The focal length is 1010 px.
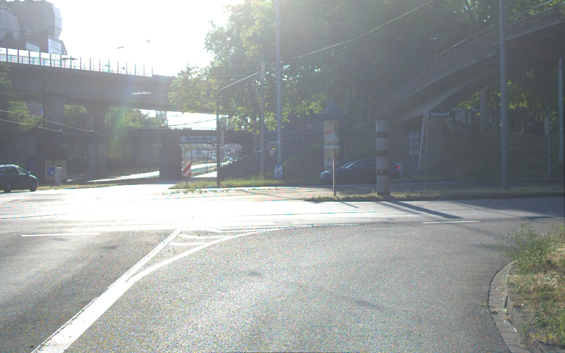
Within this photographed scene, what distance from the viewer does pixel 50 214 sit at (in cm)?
2592

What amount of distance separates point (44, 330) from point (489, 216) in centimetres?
1711

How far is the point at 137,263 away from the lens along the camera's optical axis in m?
14.3

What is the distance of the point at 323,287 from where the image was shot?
38.8 ft

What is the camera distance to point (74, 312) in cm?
982

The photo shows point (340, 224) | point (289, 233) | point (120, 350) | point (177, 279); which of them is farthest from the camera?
point (340, 224)

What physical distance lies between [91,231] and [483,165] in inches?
2186

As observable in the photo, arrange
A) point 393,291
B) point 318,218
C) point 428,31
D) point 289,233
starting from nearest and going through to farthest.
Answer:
point 393,291
point 289,233
point 318,218
point 428,31

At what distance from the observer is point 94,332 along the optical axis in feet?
28.8

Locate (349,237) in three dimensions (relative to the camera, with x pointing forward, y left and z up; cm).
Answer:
(1870, -127, -119)

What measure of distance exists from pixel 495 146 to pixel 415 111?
6.49m

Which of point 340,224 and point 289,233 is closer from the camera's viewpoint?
point 289,233

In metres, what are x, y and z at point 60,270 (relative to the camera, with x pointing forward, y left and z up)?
(13.39, 2.92, -1.28)

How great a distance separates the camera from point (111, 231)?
782 inches

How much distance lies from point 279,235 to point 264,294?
7.92 meters

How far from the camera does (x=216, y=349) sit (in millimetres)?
7972

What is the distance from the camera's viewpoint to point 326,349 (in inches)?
315

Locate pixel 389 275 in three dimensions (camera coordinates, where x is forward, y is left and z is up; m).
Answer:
(12.94, -1.40, -1.31)

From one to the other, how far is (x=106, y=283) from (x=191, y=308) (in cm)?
226

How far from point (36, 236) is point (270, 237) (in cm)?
442

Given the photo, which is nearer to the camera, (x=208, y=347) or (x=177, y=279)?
(x=208, y=347)

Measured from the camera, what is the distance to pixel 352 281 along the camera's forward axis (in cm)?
1234

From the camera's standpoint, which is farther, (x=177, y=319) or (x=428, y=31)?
(x=428, y=31)
